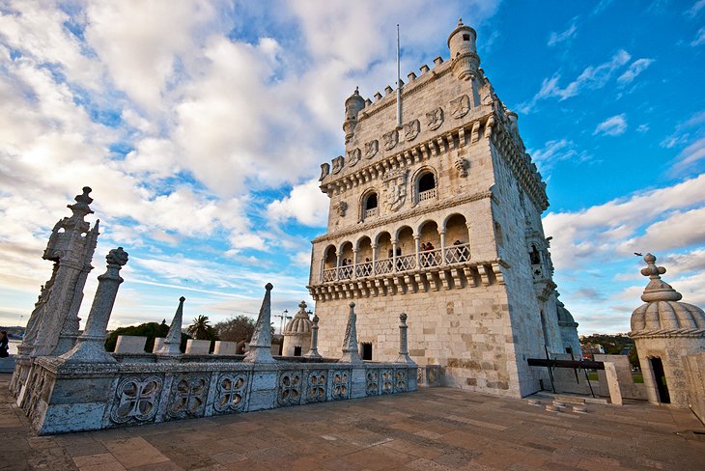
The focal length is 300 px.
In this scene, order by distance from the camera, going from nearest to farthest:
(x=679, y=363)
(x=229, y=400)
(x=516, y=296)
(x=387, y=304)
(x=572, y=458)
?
(x=572, y=458) → (x=229, y=400) → (x=679, y=363) → (x=516, y=296) → (x=387, y=304)

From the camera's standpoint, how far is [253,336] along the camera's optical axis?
7.28 m

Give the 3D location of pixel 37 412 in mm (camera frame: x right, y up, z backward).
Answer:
(-4574, -2571, -4363)

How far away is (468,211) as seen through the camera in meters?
14.7

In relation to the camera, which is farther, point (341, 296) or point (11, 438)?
point (341, 296)

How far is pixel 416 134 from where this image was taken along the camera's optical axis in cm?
1888

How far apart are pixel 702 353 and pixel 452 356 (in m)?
8.12

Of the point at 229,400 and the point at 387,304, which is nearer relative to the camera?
the point at 229,400

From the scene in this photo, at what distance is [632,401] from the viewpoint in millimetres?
11008

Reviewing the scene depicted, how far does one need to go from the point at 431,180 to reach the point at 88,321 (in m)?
17.5

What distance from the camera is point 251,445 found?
4258 mm

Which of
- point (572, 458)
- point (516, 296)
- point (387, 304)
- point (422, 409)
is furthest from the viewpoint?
point (387, 304)

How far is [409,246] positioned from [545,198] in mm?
15579

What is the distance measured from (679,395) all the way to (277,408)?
1241 cm

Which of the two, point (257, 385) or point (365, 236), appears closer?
point (257, 385)

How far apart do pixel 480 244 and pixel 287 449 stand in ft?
39.6

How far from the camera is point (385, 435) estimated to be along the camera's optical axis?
5.16 meters

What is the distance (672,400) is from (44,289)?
19320 millimetres

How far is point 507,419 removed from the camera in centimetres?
719

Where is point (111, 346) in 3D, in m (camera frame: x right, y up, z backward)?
(-17.75, -8.15, -22.16)

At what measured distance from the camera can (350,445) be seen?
457 centimetres

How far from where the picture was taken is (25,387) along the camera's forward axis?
5555 mm

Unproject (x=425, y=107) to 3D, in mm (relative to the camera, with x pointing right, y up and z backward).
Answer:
(4954, 8695, -20438)
